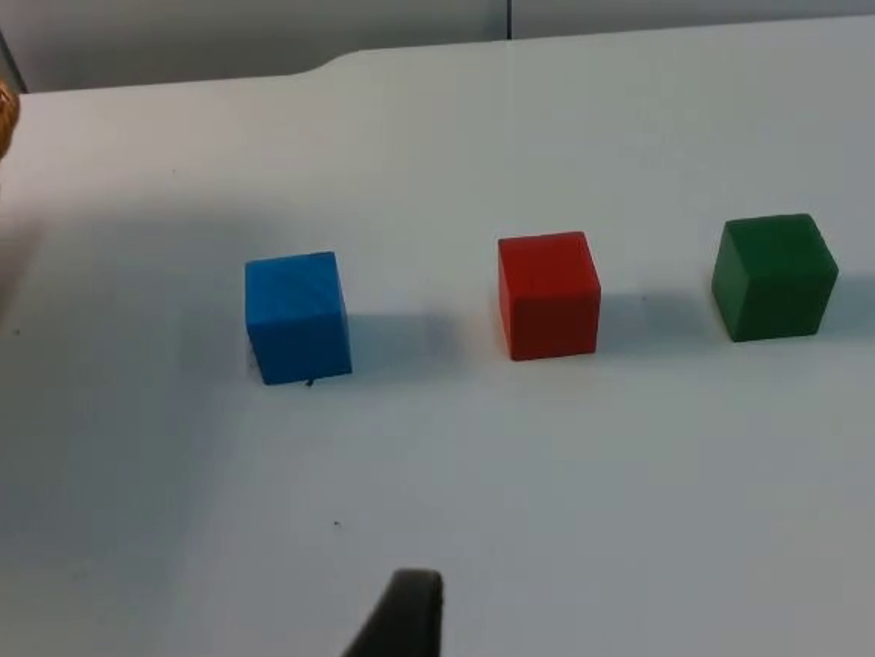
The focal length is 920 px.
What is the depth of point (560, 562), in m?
0.43
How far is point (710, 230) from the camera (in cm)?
58.8
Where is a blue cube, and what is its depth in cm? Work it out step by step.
Location: (295, 317)
Endpoints: (288, 256), (304, 381)
Size in the image = √((304 - 288)² + (381 - 256)²) = 126 px
Actual size ≈ 6.9 cm
Distance from the camera = focal length × actual size / size in the image = 920 × 6.9 / 126 = 50.4 cm
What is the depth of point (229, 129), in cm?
68.0
